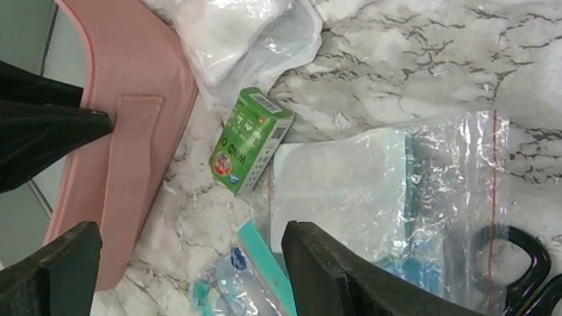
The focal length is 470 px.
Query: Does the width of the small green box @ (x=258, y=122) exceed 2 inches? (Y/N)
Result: N
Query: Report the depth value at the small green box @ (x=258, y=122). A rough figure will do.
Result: 11 inches
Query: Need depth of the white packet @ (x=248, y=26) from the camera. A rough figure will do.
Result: 11 inches
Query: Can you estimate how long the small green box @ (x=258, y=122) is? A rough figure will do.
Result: 2 inches
